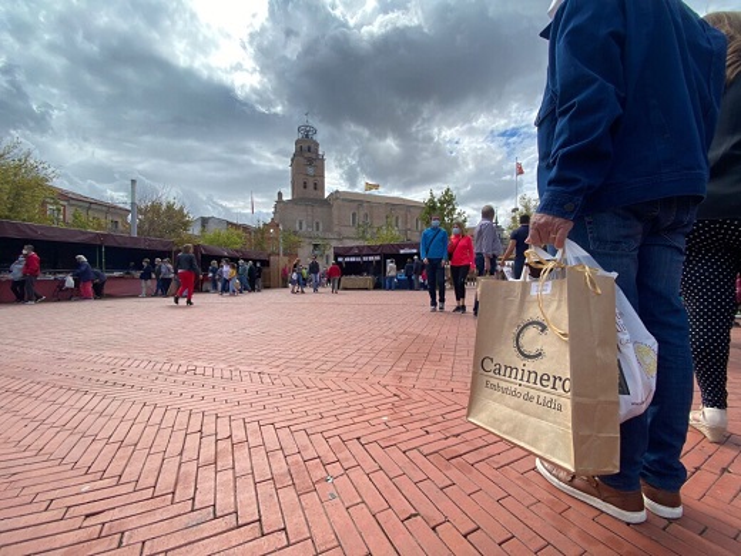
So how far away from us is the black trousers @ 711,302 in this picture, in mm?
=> ~1419 millimetres.
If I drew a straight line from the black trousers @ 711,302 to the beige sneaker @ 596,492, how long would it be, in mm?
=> ~772 millimetres.
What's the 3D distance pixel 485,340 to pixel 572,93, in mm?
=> ~612 millimetres.
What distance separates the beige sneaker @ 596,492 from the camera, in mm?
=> ~1106 millimetres.
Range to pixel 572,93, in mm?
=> ~1019 millimetres.
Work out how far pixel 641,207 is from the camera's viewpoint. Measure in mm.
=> ~1030 millimetres.
